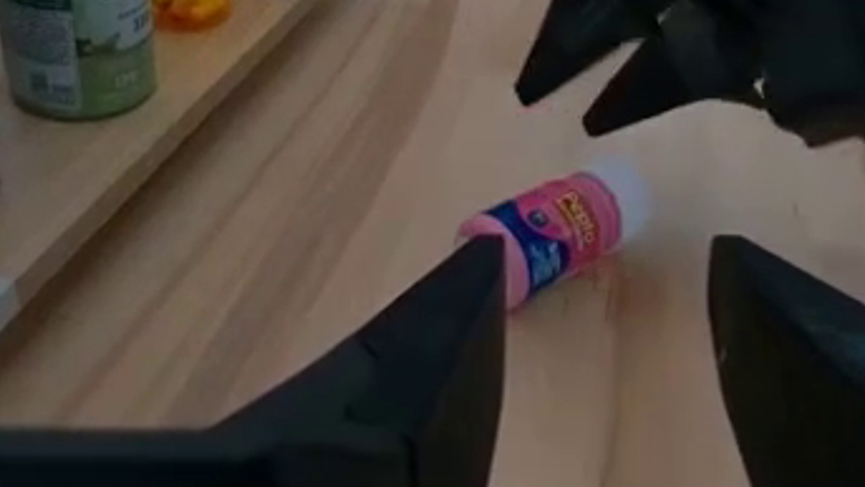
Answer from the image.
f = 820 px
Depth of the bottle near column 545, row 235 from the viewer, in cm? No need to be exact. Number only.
30
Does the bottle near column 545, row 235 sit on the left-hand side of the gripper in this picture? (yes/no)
yes
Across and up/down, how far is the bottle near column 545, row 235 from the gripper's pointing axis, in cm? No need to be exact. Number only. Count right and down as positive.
(-1, 8)
